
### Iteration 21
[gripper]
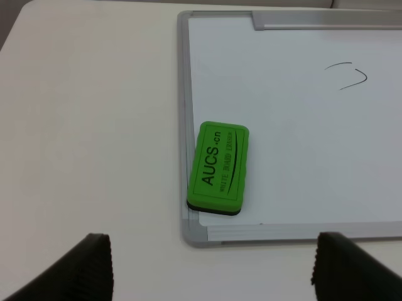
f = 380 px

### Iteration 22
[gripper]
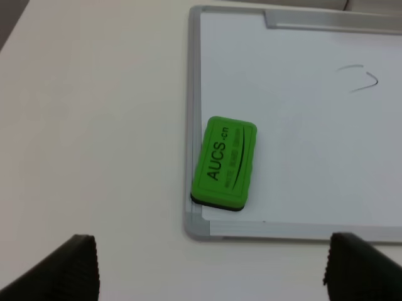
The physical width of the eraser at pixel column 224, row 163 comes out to 6 cm.
